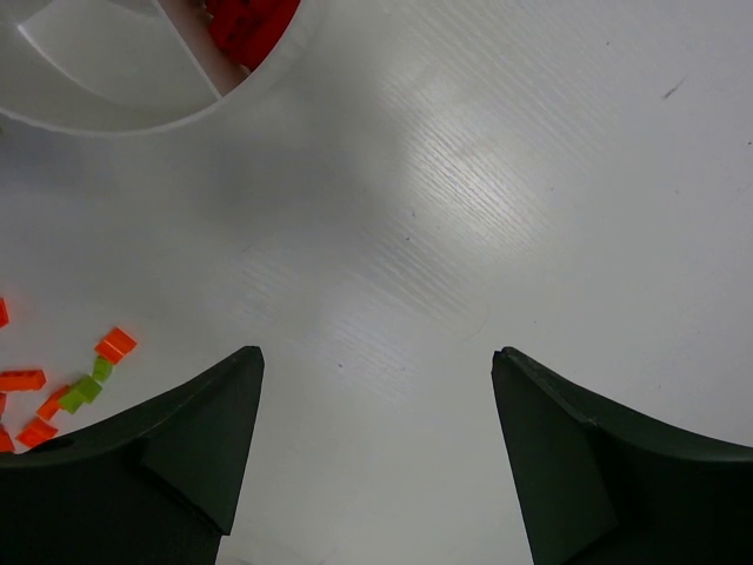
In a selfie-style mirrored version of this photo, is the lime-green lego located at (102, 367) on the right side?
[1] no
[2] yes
2
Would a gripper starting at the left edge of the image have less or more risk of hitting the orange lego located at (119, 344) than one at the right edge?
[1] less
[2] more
2
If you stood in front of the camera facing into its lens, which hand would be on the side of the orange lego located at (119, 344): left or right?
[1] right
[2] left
1
